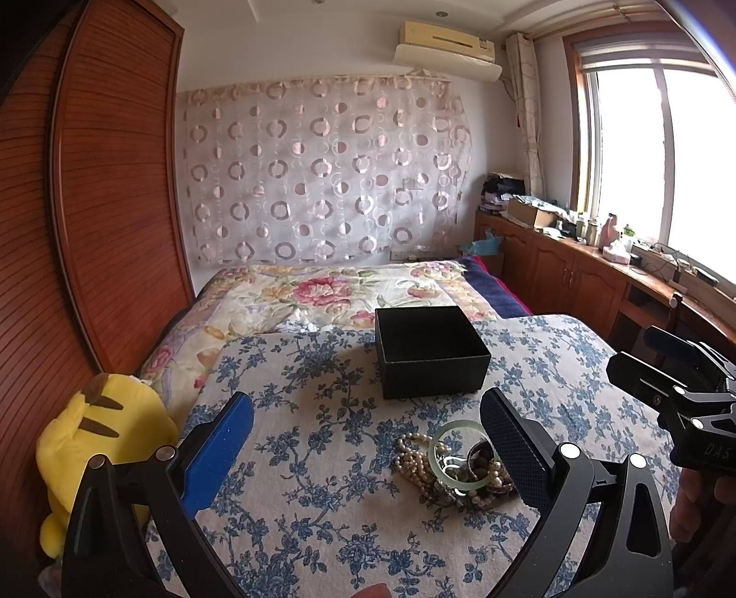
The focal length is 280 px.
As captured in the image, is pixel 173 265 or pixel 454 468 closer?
pixel 454 468

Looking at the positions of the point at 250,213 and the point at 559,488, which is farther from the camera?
the point at 250,213

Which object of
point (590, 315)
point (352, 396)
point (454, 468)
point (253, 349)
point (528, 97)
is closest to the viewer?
point (454, 468)

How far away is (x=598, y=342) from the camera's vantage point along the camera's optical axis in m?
0.403

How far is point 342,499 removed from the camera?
212 mm

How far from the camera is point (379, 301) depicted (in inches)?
47.41

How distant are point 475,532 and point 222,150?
2353 millimetres

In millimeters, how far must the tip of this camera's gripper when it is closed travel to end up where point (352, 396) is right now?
211

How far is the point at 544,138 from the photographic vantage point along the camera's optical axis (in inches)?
63.23

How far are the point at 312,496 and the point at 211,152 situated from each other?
2.275m

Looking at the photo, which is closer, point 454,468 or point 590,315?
point 454,468

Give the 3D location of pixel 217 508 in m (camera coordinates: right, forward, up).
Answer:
(-0.138, 0.187, -0.179)

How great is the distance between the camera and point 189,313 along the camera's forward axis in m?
1.005

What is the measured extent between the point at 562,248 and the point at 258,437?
1.714 meters

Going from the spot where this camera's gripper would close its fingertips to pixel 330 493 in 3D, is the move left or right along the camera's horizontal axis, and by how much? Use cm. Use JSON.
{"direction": "left", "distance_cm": 3.3}

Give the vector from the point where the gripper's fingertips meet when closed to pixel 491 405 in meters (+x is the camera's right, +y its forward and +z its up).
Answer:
(0.048, -0.032, -0.001)

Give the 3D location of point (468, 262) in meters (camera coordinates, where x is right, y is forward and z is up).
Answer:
(0.578, 1.533, 0.287)

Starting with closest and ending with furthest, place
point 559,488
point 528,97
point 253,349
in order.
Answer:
point 559,488 → point 253,349 → point 528,97

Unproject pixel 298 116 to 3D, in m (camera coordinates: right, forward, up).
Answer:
(-0.500, 1.652, 1.432)

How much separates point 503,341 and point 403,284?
36.61 inches

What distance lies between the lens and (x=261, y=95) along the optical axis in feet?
4.975

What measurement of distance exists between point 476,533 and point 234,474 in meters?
0.231

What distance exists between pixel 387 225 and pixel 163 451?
2.237m

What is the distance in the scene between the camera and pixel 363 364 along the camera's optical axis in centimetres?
38.6

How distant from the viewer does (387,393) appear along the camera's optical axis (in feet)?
1.044

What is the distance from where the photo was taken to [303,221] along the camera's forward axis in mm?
2038

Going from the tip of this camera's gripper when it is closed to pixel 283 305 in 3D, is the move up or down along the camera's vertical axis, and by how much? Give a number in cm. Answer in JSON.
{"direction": "up", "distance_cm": 6.6}
